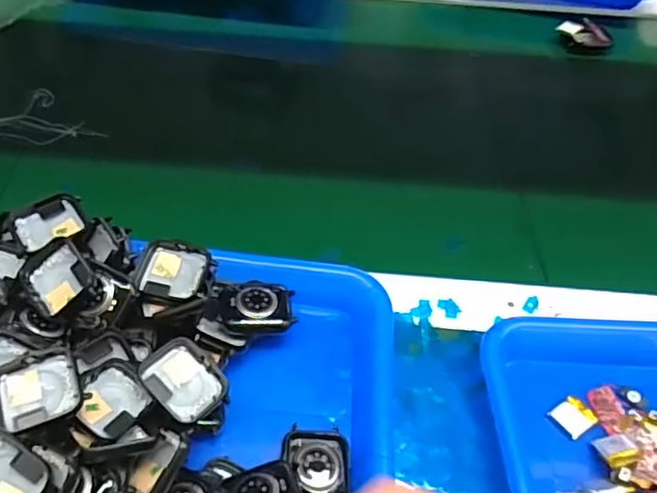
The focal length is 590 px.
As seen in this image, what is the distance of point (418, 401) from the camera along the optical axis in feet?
1.197

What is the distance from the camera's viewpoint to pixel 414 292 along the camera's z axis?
41.4cm

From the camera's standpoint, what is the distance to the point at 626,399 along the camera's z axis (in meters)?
0.378

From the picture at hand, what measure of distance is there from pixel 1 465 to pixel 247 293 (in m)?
0.161

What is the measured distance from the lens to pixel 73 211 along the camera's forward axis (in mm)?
358

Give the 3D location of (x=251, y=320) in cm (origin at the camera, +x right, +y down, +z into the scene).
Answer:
(-4.7, 4.5, 35.2)

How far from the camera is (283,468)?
0.304 meters

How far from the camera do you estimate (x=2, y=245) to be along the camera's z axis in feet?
1.129

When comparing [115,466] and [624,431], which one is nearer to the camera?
[115,466]

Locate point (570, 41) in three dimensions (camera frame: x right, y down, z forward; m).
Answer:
(0.246, -0.210, 0.651)

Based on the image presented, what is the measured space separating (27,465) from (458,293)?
28.8cm

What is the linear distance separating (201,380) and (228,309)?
50 millimetres

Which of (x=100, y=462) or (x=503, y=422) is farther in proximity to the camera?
(x=503, y=422)

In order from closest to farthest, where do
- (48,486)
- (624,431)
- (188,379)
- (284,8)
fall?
(48,486)
(188,379)
(624,431)
(284,8)

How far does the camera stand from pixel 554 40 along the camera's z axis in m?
0.659

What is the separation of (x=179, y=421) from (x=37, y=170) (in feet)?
1.337

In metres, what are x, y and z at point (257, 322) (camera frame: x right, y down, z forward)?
(-0.043, 0.046, 0.353)

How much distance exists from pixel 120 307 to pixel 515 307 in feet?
0.857

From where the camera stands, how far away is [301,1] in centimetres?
66.3

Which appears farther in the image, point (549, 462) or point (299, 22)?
point (299, 22)

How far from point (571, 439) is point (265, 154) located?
2.417ft

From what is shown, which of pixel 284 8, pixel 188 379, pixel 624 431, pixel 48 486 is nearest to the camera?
pixel 48 486

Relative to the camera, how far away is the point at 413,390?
0.368 meters
